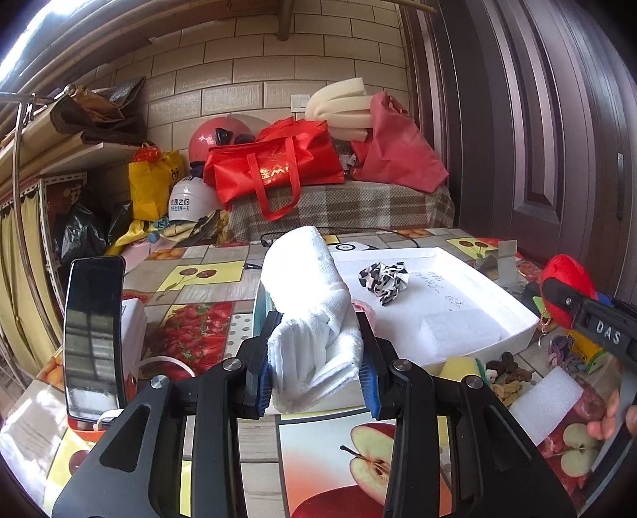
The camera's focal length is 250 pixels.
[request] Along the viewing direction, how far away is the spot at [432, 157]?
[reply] 651 millimetres
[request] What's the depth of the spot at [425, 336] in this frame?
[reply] 235 millimetres
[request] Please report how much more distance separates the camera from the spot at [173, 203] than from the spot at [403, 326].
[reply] 454 millimetres
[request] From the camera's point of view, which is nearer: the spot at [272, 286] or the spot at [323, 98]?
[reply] The spot at [272, 286]
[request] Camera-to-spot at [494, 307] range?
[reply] 258 millimetres
